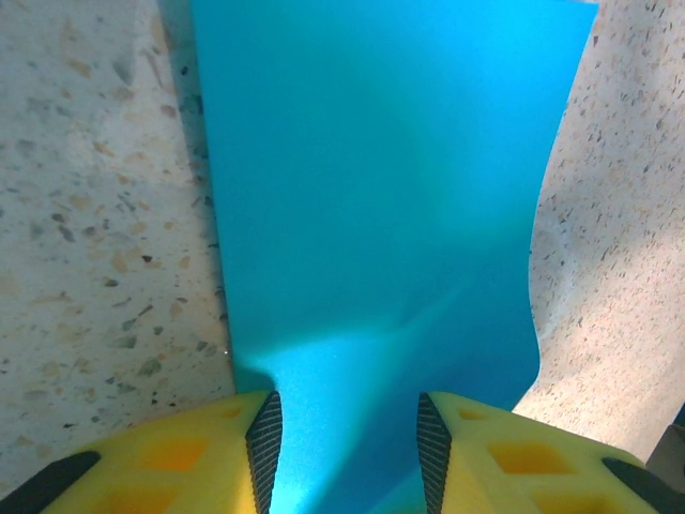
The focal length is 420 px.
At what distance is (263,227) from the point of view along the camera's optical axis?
0.075m

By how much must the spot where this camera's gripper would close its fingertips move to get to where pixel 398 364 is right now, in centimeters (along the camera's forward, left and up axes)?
(2.1, -1.4, 0.5)

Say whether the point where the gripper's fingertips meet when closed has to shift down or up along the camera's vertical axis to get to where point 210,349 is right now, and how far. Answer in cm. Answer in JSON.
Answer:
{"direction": "up", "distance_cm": 1.7}

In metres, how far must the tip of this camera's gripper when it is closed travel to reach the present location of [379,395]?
0.023

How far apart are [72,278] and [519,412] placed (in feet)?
0.604

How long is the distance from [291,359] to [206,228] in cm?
3.6

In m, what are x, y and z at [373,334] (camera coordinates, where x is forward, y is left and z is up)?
(0.103, -0.008, -0.019)

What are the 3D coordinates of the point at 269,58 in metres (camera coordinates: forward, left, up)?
(0.064, 0.011, 0.031)

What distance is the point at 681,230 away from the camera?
22.0 cm

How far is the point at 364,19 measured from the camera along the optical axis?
0.071 meters

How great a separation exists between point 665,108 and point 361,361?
0.147 metres

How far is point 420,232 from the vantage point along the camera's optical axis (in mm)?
99

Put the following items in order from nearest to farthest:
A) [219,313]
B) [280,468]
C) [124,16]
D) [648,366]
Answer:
[124,16], [219,313], [280,468], [648,366]

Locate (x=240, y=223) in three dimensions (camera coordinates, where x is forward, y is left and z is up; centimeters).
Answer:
(7.2, 1.8, 0.6)

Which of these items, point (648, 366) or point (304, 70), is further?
point (648, 366)

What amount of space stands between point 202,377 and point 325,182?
0.044 metres

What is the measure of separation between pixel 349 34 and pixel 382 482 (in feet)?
0.421

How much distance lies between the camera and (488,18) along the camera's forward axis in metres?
0.086

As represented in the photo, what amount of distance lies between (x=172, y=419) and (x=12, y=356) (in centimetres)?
2.7

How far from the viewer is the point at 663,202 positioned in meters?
0.188

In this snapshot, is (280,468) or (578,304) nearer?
(280,468)

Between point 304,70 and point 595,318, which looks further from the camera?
point 595,318

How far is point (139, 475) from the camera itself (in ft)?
0.190

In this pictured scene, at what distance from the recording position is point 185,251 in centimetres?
6.8

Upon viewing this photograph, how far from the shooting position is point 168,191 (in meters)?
0.063

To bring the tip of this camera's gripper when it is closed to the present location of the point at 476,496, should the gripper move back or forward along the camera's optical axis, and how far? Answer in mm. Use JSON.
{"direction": "back", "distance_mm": 38}

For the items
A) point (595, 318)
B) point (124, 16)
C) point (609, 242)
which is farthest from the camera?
point (595, 318)
